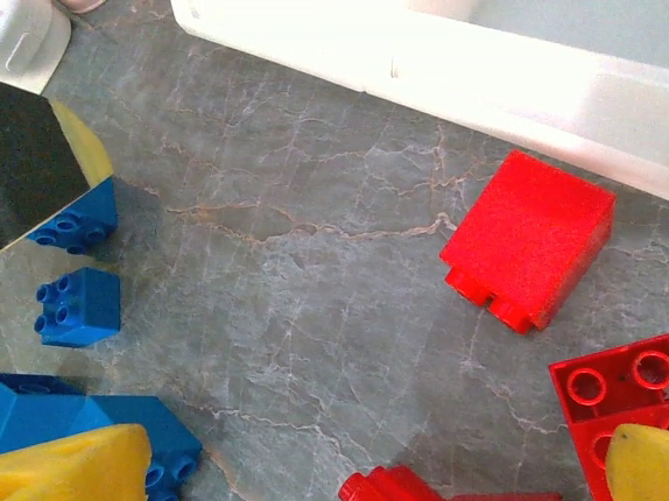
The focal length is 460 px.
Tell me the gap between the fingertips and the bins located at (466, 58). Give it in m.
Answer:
roughly 0.110 metres
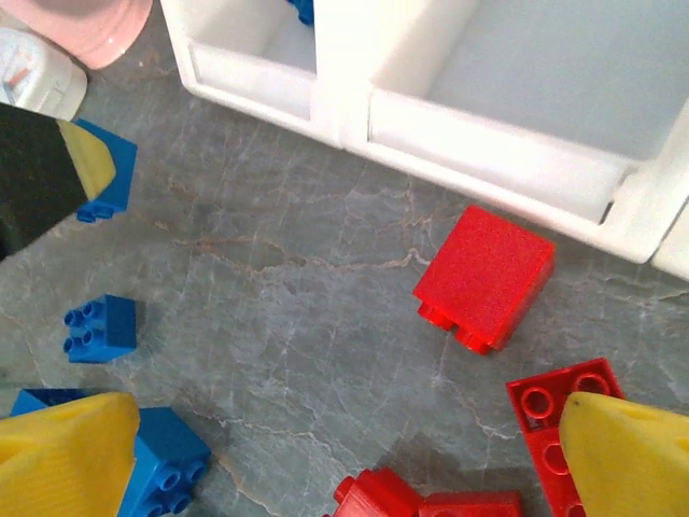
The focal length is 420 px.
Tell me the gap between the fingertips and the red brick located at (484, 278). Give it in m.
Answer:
roughly 0.070 metres
